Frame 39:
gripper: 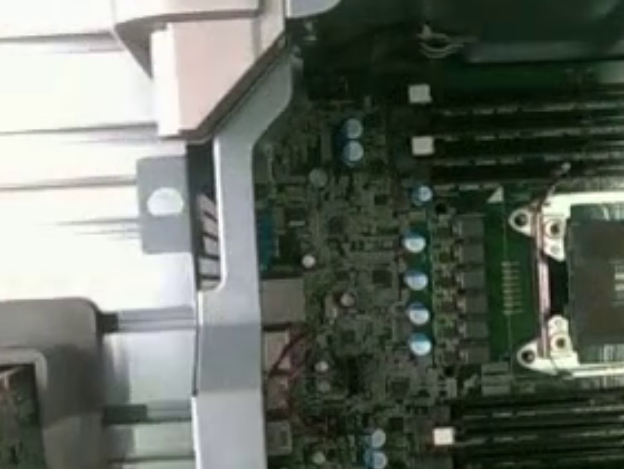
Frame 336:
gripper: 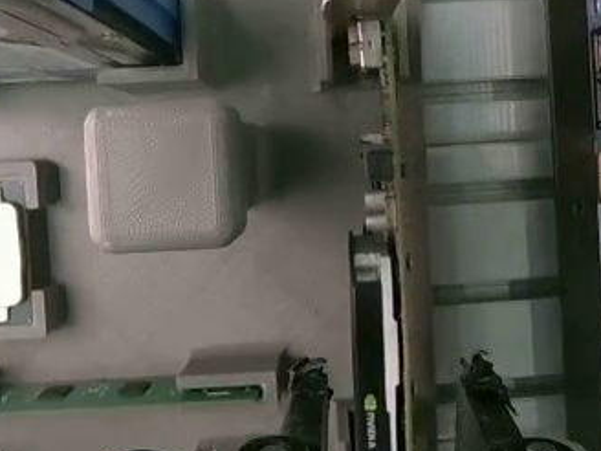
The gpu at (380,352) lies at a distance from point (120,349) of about 123 millimetres.
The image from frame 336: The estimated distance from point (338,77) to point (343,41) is 13 millimetres.
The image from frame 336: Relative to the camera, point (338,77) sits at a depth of 243 millimetres.
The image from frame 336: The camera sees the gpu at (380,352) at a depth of 207 millimetres.
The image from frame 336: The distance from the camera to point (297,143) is 278 millimetres.
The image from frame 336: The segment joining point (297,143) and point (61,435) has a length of 144 millimetres.
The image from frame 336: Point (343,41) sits 236 millimetres from the camera.
